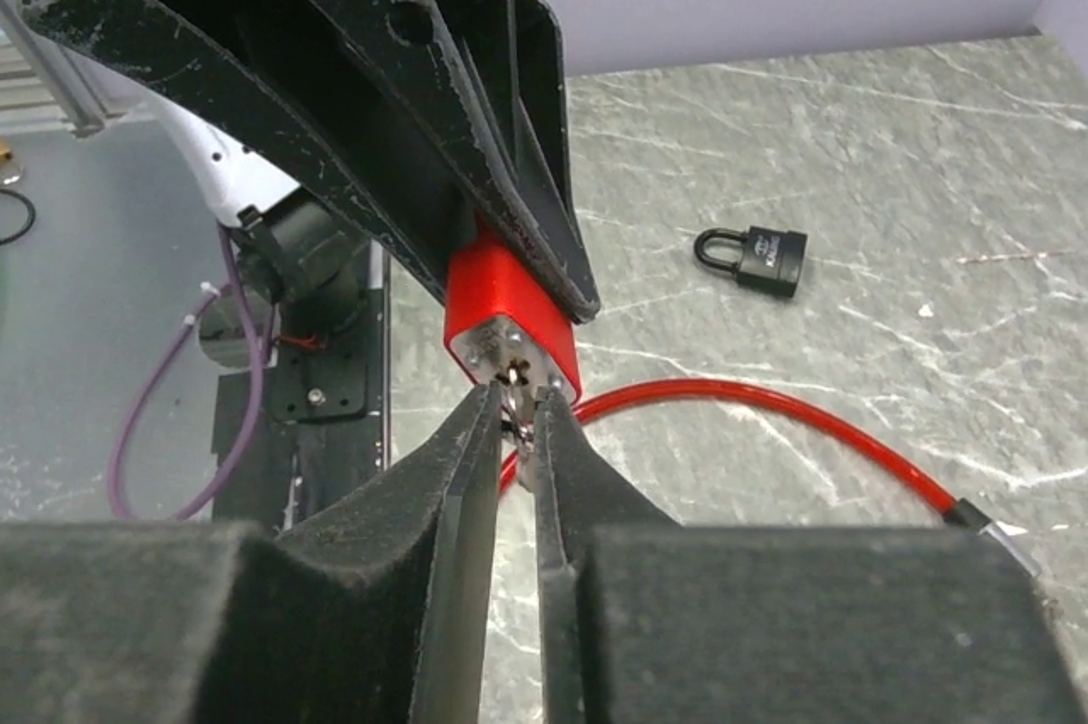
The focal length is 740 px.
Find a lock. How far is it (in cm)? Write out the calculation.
Location: (772, 248)
Opposite edges: (694, 245), (800, 267)
Apparent span = sqrt((800 - 694)**2 + (267 - 245)**2) = 108 px
True span ~ 8.9 cm
Distance = focal length * true span / apparent span = 740 * 8.9 / 108 = 61.0 cm
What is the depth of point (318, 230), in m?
0.486
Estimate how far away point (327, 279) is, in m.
0.536
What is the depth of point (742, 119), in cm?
72.3
